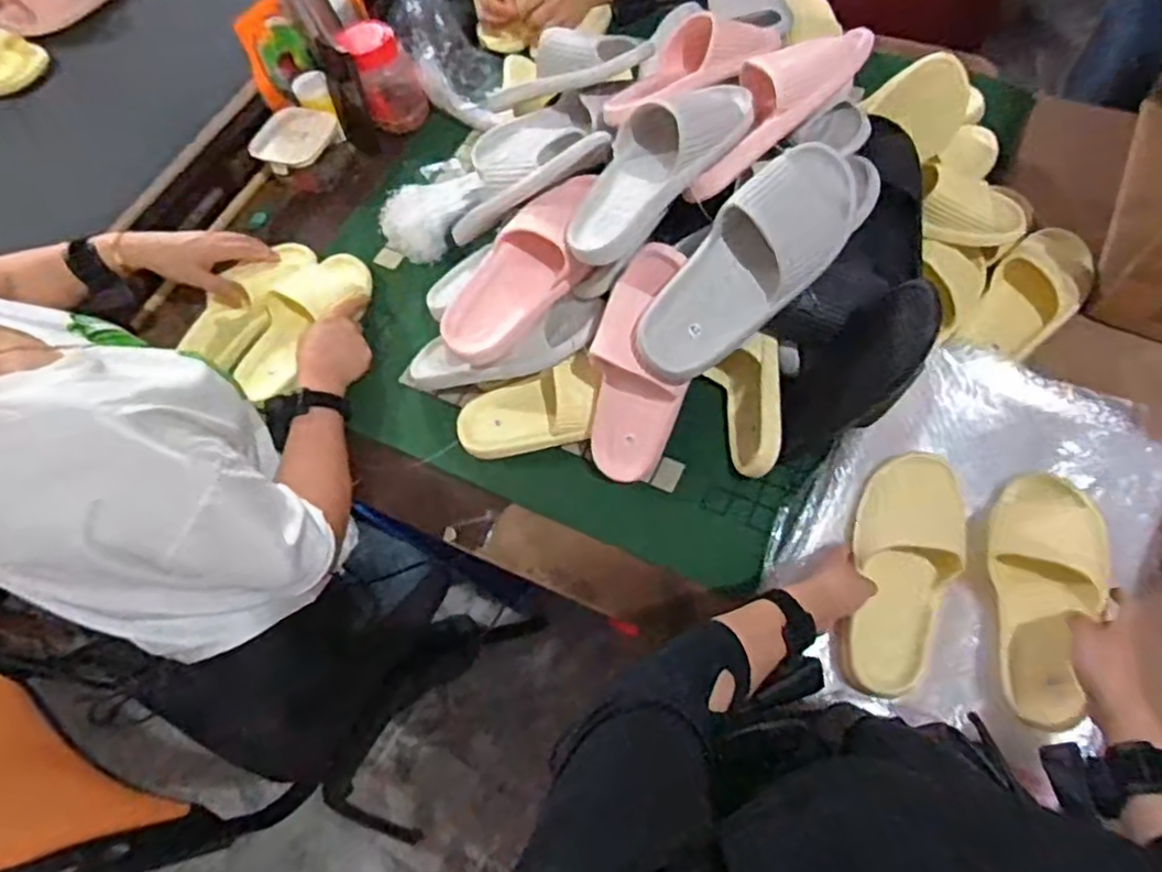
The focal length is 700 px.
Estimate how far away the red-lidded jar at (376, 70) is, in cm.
107.6
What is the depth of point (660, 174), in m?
0.71
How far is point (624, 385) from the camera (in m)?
0.73
